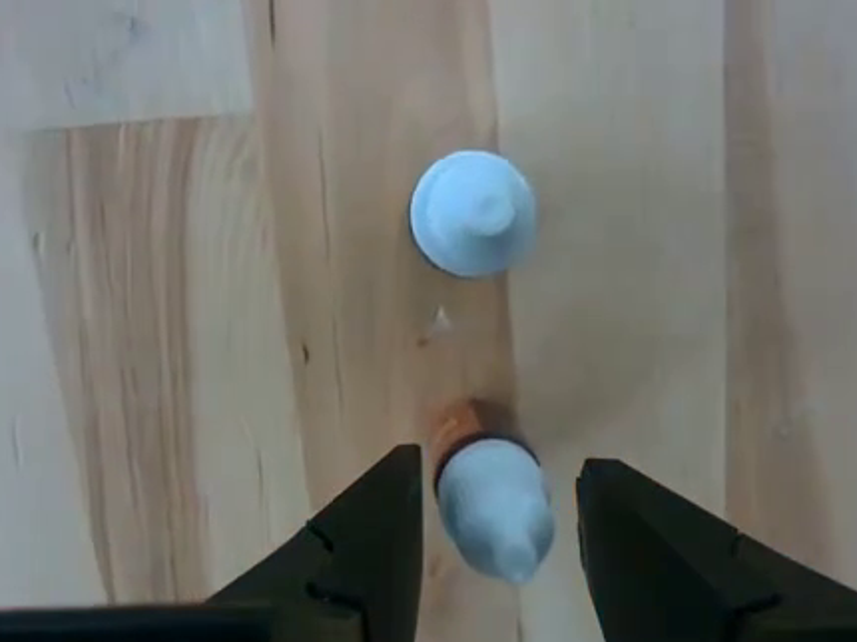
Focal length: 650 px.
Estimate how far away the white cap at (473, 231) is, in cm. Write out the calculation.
Physical size ~ 1.6 cm
Opposite edges: (473, 150), (473, 276)
Apparent size = 276 - 150 = 126 px
Depth = focal length * physical size / apparent size = 650 * 1.6 / 126 = 8.3 cm
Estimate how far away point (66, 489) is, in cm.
12.5
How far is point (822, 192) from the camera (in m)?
0.127
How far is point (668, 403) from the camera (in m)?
0.132
